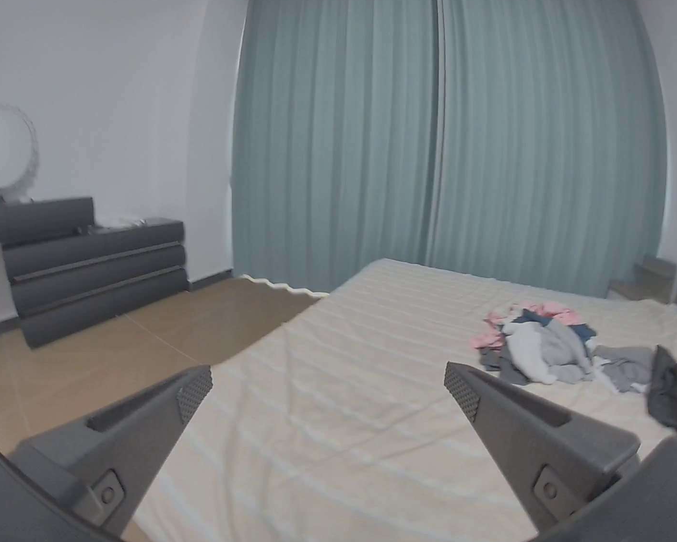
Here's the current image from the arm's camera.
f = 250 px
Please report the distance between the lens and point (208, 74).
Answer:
approximately 1.39 m
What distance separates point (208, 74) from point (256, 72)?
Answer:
approximately 0.40 m
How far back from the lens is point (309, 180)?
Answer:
approximately 1.73 m
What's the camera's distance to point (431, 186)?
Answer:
approximately 1.44 m
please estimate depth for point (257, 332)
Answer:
approximately 1.41 m
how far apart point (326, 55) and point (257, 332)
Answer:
approximately 1.94 m
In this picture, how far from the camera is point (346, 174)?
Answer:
approximately 1.63 m
